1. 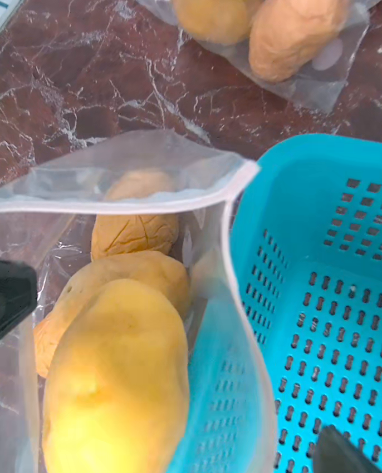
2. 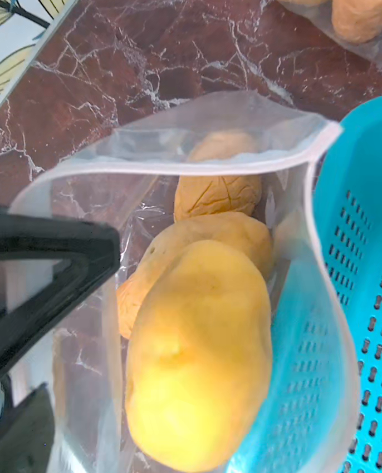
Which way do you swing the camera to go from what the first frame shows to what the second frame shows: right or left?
left
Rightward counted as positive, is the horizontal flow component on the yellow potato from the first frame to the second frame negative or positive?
positive
